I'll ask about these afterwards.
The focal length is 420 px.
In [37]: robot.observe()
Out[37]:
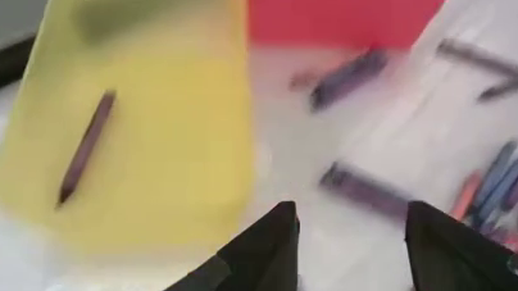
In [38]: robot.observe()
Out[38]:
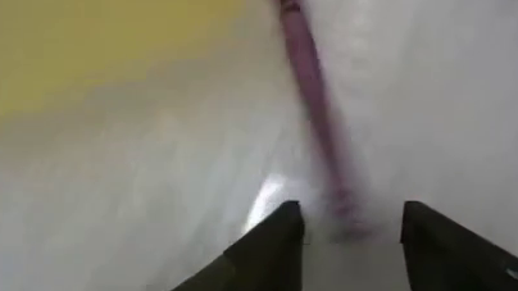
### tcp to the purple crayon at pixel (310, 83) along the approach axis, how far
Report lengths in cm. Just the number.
2.7

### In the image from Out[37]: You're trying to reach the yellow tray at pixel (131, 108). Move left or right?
left

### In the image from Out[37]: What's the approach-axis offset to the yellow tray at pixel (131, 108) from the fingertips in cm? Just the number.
21.1

